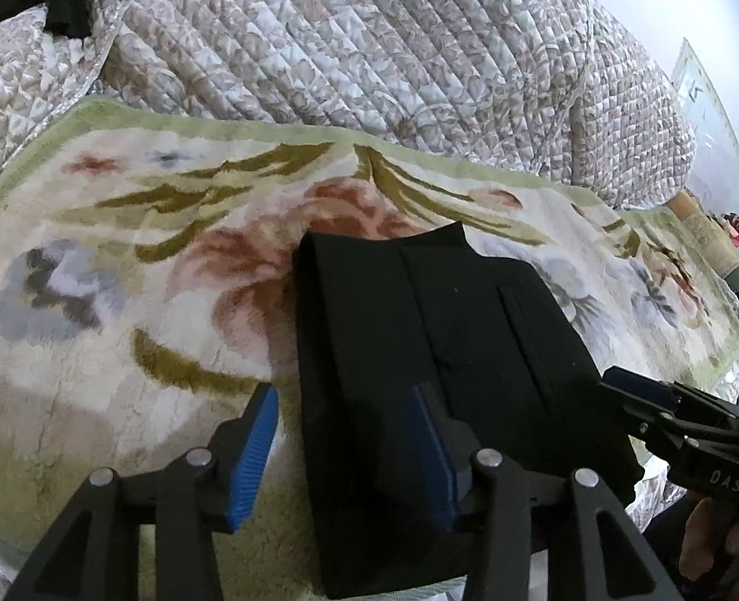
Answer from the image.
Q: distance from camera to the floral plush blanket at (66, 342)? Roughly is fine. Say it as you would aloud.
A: Thirteen centimetres.
